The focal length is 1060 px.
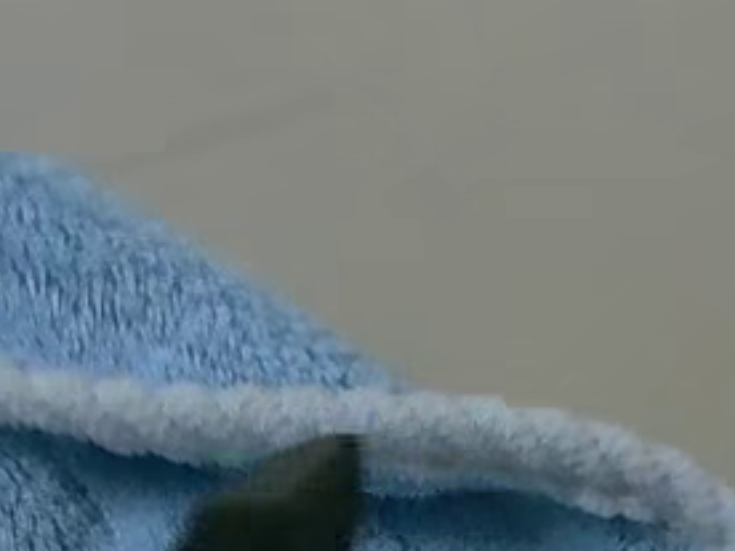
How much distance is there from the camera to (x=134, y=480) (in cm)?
12.8

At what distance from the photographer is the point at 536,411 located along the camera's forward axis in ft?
0.39

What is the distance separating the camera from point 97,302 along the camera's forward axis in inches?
5.39

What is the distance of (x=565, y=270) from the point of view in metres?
0.14

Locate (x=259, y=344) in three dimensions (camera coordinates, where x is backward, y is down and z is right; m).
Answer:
(-0.133, 0.009, -0.013)

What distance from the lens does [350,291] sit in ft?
0.48

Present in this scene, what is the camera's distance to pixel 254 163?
15.4 cm

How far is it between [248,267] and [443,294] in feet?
0.09

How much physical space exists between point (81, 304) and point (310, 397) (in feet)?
0.11

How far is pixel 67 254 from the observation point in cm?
14.0

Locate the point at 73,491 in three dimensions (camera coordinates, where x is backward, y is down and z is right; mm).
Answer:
(-128, 26, -35)

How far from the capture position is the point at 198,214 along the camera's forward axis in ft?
0.50

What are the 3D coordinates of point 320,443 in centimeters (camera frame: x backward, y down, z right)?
(-10.2, 1.6, -0.4)

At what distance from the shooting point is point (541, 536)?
0.412 feet

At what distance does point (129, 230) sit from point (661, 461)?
0.07 metres

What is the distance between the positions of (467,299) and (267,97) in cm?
4.3
